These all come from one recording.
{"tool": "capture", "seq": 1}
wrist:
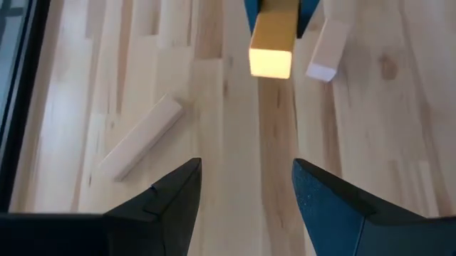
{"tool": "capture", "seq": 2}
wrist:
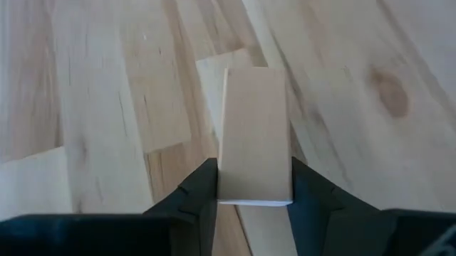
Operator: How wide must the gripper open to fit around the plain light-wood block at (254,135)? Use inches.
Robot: 1.1 inches
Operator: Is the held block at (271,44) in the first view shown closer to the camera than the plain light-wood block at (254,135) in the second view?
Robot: no
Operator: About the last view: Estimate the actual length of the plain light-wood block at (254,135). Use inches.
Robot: 2.4 inches
